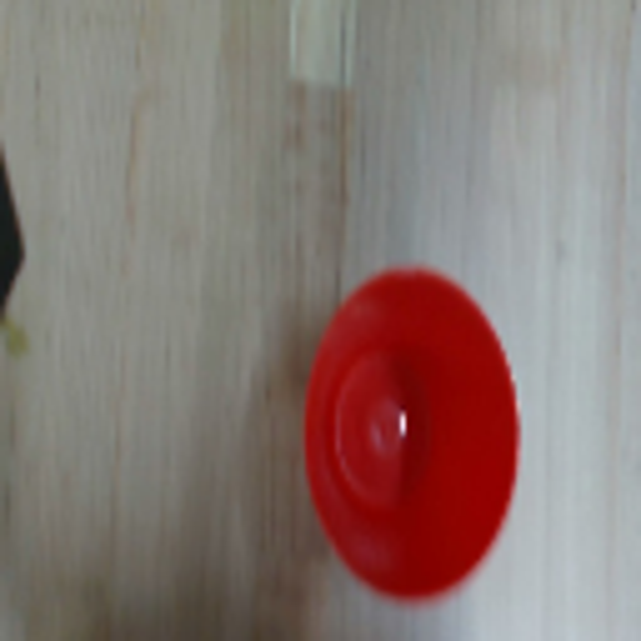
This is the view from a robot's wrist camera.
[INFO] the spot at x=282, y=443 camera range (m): 0.303
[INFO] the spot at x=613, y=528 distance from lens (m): 0.294
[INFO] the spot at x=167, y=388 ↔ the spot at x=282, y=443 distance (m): 0.061
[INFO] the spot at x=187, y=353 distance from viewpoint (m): 0.308
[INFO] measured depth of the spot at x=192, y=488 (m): 0.303
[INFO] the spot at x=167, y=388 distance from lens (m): 0.307
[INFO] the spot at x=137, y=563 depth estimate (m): 0.298
